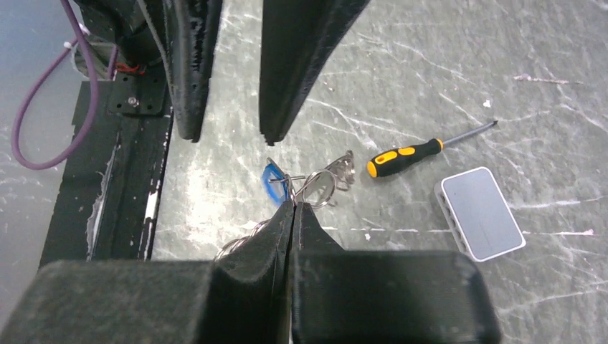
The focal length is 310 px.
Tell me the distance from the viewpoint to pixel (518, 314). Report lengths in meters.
0.358

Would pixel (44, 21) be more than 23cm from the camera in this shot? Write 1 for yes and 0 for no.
1

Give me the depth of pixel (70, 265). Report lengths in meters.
0.034

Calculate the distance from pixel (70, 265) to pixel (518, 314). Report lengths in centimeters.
44.9

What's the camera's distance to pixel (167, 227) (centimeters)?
37.1

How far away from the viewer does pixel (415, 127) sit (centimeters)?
42.3

